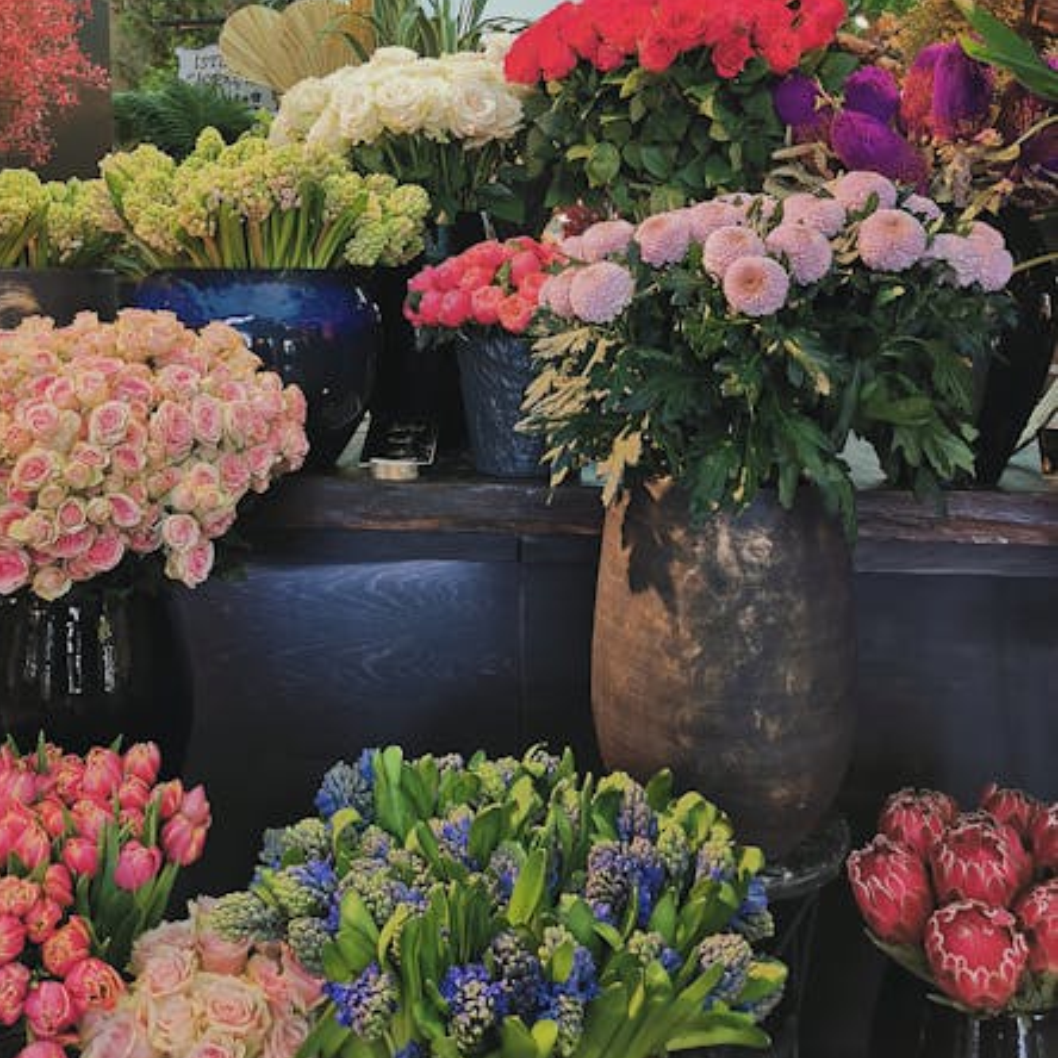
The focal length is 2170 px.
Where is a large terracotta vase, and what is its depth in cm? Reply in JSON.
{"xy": [730, 654], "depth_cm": 312.2}
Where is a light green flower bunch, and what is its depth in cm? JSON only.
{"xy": [263, 208], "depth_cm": 355.0}
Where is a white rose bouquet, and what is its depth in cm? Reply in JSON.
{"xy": [418, 122], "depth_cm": 370.9}
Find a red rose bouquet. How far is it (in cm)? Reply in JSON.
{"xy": [668, 82], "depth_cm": 353.1}
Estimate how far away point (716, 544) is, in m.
3.130
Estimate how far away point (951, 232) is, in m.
3.129
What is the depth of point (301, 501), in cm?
359.2
